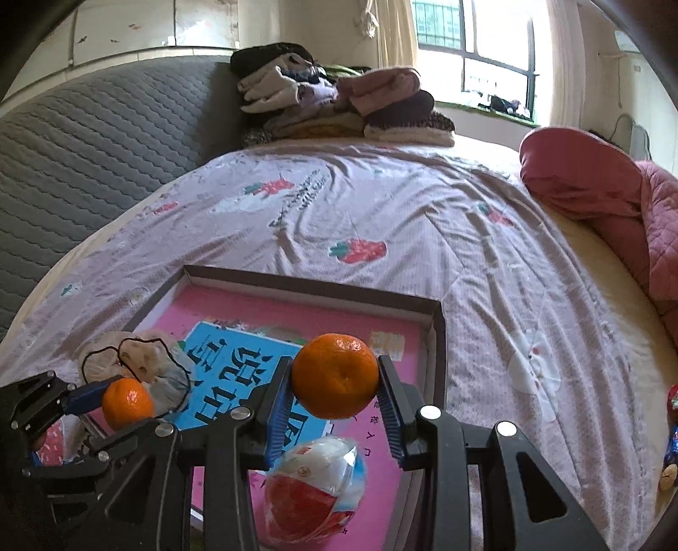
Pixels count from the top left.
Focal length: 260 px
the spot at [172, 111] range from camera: 67 cm
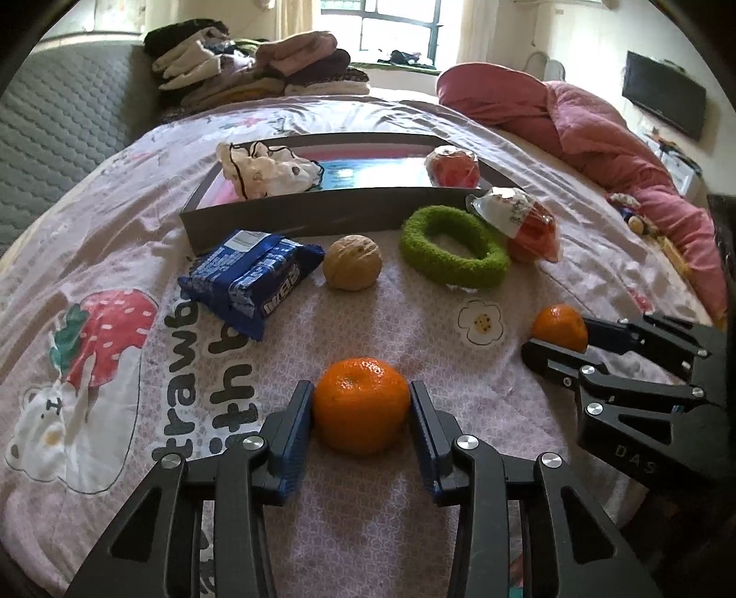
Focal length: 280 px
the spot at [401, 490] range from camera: 10 cm
